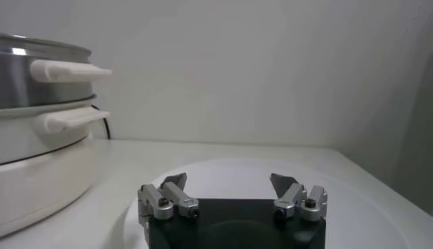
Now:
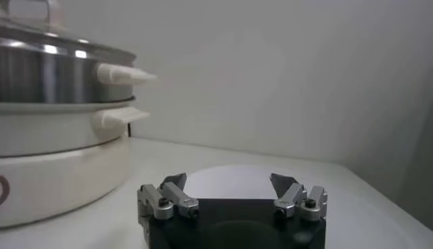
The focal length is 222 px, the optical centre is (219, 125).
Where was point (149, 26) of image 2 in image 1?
[116, 19]
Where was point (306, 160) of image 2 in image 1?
[296, 148]
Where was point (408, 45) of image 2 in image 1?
[396, 15]
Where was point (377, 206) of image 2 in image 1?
[370, 191]
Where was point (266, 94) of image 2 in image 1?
[248, 81]
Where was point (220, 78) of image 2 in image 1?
[197, 69]
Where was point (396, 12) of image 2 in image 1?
out of view
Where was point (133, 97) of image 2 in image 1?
[93, 96]
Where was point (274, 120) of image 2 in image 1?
[259, 108]
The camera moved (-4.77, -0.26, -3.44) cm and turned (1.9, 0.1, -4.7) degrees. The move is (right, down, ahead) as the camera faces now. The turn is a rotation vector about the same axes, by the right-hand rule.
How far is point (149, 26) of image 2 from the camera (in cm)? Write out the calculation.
Match in image 1: (116, 19)
Lens distortion: small
Corrected for the turn = (116, 19) rotated by (-1.9, -0.1, 4.7) degrees = (126, 20)
Shift in x = 126 − 149 = -23 px
Pixels from centre = 126 − 219 = -93 px
Depth = (focal length × move right − pixels from centre × move ahead) / shift = (222 × (-4.77) − (-93) × (-3.44)) / (-23) = (-1058.94 − 319.92) / (-23) = -1378.86 / (-23) = 60.0 cm
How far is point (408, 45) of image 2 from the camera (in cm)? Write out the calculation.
Match in image 1: (396, 15)
Lens distortion: small
Corrected for the turn = (396, 15) rotated by (-1.9, -0.1, 4.7) degrees = (401, 39)
Shift in x = 401 − 408 = -7 px, too small to triangulate
Depth by eye ≈ 55.6 cm
